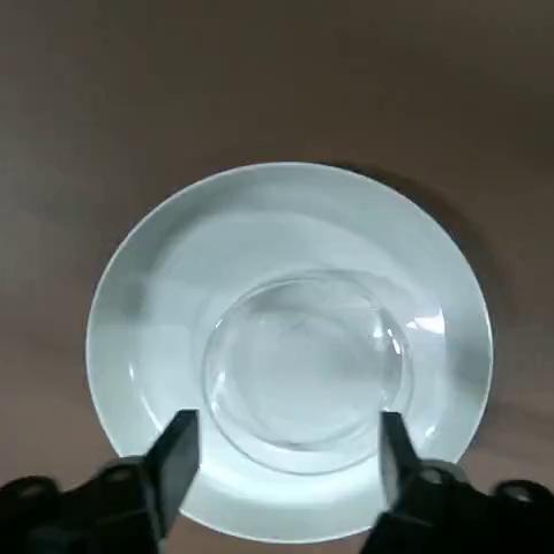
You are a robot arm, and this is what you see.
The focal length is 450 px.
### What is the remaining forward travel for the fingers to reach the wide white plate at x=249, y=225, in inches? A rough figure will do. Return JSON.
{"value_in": 2}

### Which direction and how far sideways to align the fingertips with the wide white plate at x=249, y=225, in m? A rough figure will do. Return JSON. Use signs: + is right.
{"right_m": -0.02}

